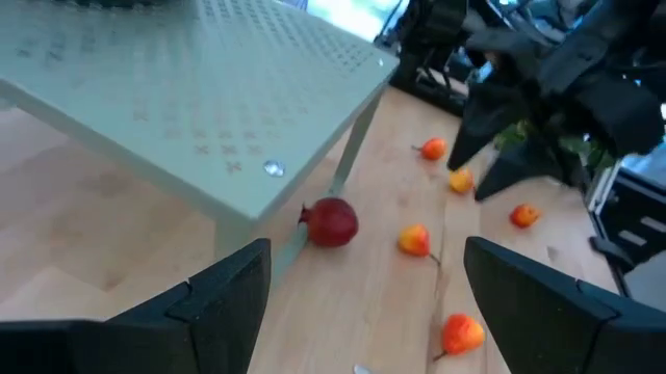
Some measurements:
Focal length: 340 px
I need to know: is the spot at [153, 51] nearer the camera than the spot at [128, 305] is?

yes

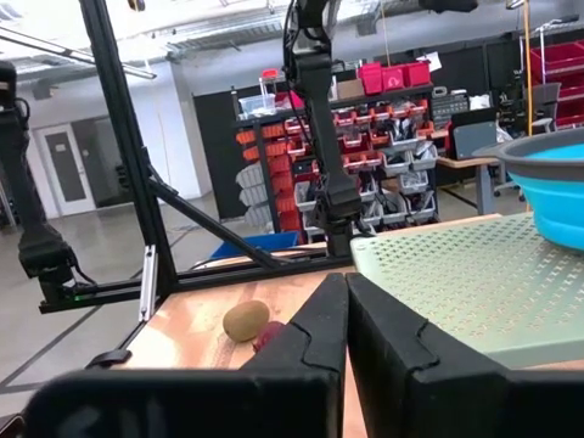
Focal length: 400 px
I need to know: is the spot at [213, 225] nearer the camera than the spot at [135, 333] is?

no

